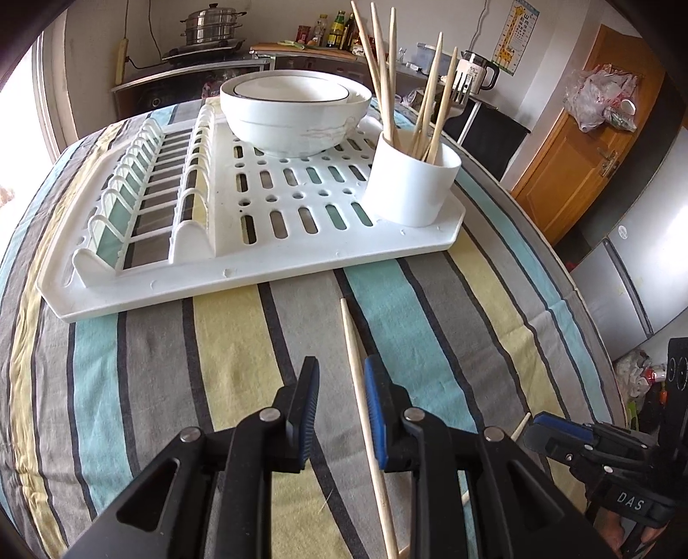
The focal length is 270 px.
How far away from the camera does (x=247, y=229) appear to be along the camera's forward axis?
18.2 cm

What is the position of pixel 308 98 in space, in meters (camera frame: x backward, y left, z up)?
(-0.235, 0.036, 0.222)

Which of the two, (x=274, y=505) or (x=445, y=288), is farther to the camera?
(x=445, y=288)

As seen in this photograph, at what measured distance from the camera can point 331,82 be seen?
0.227m

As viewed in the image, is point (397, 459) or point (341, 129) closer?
point (397, 459)

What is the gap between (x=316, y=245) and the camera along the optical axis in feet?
0.584

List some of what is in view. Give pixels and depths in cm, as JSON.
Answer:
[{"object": "white dish rack", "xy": [242, 274], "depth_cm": 15.2}, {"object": "white cup", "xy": [410, 185], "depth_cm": 17.4}]

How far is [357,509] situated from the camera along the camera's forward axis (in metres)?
0.105

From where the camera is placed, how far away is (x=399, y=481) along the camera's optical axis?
116mm

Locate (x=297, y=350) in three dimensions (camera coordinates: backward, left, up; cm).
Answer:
(-14.8, 2.4, -3.1)

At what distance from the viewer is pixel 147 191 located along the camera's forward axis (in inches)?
7.37

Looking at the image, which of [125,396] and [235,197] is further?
[235,197]

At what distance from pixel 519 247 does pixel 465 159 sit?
19.2 cm

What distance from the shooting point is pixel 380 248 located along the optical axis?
0.183 m

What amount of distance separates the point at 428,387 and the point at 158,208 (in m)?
0.247

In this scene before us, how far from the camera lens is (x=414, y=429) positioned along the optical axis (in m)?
0.071

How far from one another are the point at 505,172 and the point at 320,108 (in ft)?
6.839

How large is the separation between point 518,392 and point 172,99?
148.1 cm
